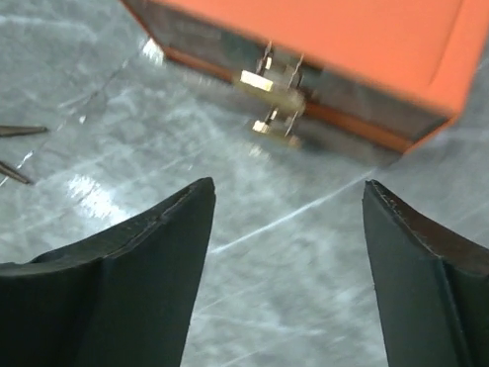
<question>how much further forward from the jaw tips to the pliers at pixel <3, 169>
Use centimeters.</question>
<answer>8.8</answer>
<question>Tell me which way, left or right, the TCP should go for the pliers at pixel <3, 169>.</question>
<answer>left</answer>
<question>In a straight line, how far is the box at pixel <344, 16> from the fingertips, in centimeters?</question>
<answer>7.7</answer>
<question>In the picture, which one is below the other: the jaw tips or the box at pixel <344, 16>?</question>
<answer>the jaw tips</answer>
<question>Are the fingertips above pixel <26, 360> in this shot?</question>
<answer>yes</answer>
